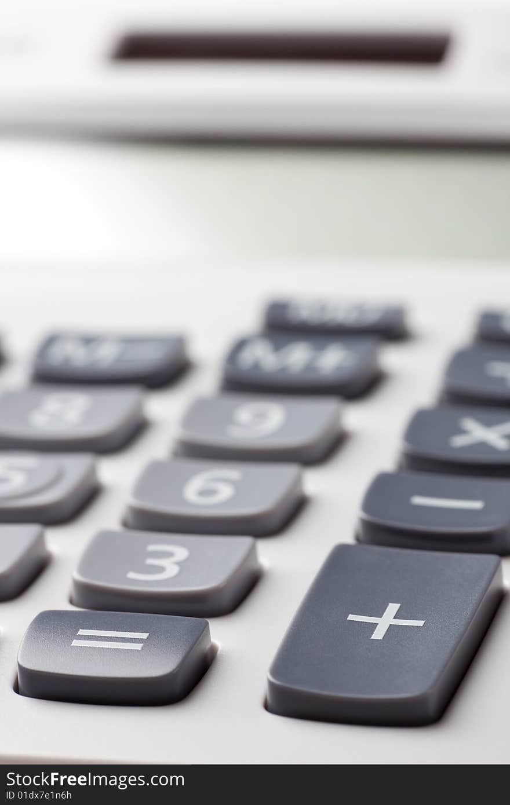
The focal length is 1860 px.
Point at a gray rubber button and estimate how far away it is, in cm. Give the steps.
Position in the image: (384, 635)
Endpoints: (266, 703), (501, 567)
Apparent span = sqrt((501 - 266)^2 + (703 - 567)^2) = 272 px
True span: about 1.9 cm
Distance = focal length * true span / apparent span = 1860 * 1.9 / 272 = 13.0 cm
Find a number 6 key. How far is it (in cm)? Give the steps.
Position in the image: (214, 497)
Endpoints: (129, 501), (301, 494)
Apparent span = sqrt((301 - 129)^2 + (501 - 494)^2) = 172 px
True span: about 1.4 cm
Distance = focal length * true span / apparent span = 1860 * 1.4 / 172 = 15.1 cm
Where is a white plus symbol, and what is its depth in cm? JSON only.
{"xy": [385, 621], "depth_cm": 13.1}
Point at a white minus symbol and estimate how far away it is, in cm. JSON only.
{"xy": [446, 503], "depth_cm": 14.5}
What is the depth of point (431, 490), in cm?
14.8
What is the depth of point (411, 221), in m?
0.20
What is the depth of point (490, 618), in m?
0.13
